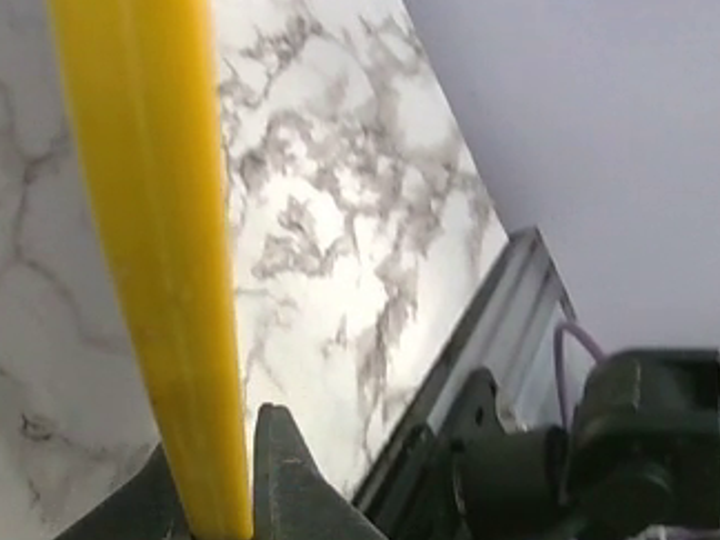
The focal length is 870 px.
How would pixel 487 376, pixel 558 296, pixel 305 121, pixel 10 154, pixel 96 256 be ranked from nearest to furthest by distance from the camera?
1. pixel 10 154
2. pixel 96 256
3. pixel 305 121
4. pixel 487 376
5. pixel 558 296

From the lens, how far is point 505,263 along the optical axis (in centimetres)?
68.8

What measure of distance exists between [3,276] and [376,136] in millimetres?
318

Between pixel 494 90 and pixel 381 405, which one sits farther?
pixel 494 90

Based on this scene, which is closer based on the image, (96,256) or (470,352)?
(96,256)

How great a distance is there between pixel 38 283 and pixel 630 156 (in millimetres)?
526

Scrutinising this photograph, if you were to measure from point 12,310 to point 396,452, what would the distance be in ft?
0.781

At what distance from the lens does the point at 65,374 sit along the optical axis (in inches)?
11.20

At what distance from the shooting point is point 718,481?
0.404 metres

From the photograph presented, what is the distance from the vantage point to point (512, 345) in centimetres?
64.1

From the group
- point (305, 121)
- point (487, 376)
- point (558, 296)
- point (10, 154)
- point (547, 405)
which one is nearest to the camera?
point (10, 154)

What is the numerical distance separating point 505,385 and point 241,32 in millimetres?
300

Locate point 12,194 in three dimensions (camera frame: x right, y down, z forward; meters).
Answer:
(-0.118, -0.026, 0.288)

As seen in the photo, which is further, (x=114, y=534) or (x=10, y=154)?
(x=10, y=154)

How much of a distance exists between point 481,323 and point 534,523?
17.9cm

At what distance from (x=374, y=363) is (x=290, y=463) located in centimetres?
35.8

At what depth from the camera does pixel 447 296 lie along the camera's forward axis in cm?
57.7

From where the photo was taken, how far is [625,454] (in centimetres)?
41.4

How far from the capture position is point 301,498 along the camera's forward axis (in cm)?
9.7

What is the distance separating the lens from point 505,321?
0.645 metres

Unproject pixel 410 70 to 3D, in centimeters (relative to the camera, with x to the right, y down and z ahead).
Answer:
(3.4, -14.2, 63.6)

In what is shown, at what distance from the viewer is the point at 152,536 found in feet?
0.281

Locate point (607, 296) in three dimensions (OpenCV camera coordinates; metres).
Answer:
(0.208, 0.024, 0.757)
